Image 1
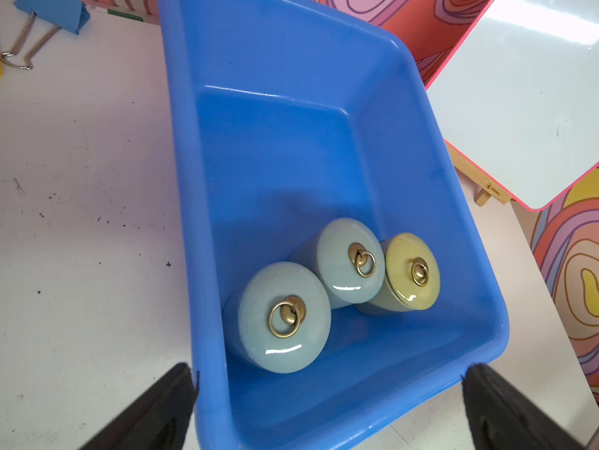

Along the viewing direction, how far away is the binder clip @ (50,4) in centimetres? 32 centimeters
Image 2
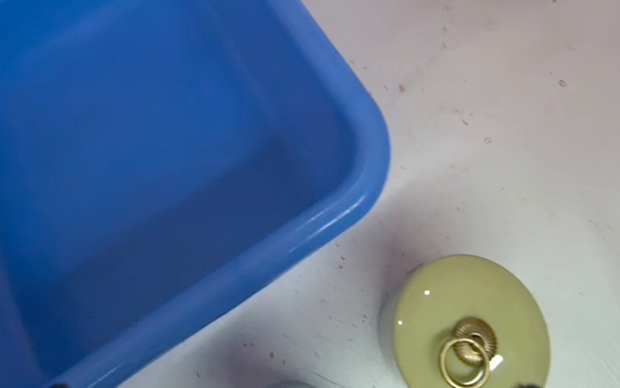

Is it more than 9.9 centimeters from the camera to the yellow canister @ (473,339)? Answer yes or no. Yes
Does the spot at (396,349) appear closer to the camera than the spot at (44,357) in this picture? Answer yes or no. Yes
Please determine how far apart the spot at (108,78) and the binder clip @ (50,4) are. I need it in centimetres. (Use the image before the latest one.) 8 centimeters
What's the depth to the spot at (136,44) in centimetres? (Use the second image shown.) 39 centimeters
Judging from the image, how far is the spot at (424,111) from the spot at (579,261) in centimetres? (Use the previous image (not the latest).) 54 centimeters
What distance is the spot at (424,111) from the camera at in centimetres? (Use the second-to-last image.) 36 centimeters
